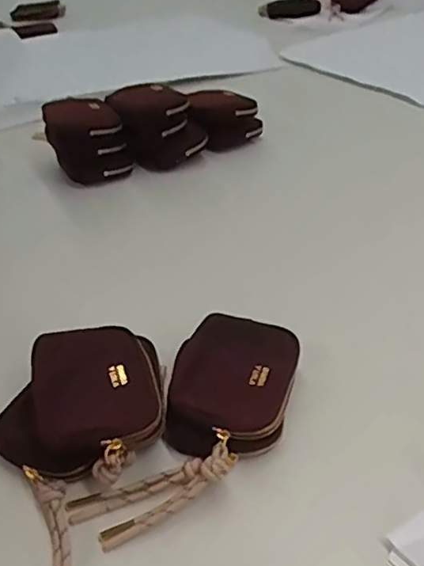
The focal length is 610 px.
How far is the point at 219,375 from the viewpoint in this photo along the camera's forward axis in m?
0.463

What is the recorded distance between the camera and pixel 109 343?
0.468 m

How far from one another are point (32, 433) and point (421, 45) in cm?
107.5

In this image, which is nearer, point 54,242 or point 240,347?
point 240,347

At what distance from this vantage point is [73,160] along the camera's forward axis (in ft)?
2.513

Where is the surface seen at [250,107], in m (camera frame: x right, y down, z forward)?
(0.051, -0.235, 0.829)

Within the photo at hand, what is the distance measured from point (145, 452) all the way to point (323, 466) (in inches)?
5.03

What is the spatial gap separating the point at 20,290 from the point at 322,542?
503 millimetres

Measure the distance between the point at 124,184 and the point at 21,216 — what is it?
13.6 cm

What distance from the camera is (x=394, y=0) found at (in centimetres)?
142.9

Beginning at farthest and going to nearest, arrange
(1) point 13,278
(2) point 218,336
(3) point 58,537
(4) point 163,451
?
(1) point 13,278
(2) point 218,336
(4) point 163,451
(3) point 58,537

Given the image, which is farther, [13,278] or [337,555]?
[13,278]

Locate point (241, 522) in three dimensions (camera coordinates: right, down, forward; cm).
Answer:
(2.0, 15.8, 39.4)

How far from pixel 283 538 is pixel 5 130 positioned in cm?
74.4

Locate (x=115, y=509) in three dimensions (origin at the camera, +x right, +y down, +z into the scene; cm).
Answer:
(-6.6, 15.4, 40.5)

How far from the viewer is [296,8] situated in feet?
4.508

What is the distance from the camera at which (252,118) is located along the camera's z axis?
2.737 ft

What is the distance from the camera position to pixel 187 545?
0.383 metres

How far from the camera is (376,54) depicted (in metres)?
1.183

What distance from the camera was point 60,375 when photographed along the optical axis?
45.0cm

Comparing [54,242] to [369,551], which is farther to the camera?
[54,242]

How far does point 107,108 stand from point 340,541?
0.579m

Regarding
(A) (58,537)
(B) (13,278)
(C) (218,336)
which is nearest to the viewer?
(A) (58,537)
